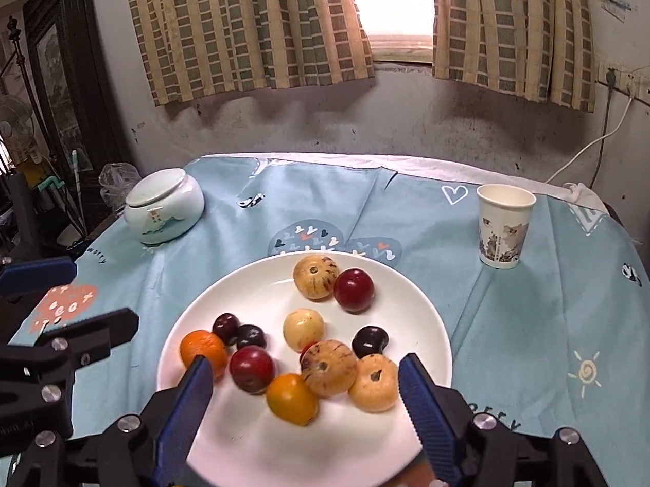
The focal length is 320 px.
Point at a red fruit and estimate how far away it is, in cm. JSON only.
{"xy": [353, 286], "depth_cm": 29.1}
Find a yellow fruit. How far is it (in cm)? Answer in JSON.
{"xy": [290, 400], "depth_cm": 21.9}
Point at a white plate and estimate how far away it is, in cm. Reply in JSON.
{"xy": [253, 455], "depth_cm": 21.7}
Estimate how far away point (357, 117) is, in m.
0.927
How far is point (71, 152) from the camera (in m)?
1.258
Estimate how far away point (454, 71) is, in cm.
61.9
